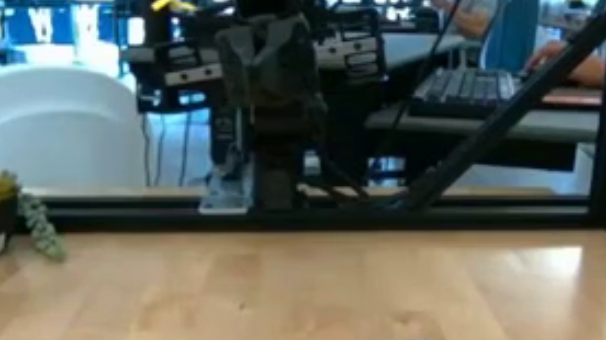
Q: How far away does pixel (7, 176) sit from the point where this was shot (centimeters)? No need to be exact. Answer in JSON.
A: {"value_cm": 72}
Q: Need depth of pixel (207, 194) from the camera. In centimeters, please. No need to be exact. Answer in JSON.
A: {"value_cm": 86}
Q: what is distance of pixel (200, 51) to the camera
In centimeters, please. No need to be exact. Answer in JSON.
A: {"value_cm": 61}
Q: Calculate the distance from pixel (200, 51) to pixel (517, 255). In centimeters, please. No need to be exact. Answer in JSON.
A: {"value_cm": 36}
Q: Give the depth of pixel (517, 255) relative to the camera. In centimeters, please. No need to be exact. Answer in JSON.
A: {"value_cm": 70}
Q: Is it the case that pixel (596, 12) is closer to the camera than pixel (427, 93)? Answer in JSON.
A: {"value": true}
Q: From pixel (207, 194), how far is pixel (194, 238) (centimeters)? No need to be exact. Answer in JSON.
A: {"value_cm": 10}
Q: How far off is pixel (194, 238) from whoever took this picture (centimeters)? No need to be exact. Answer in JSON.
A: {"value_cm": 77}
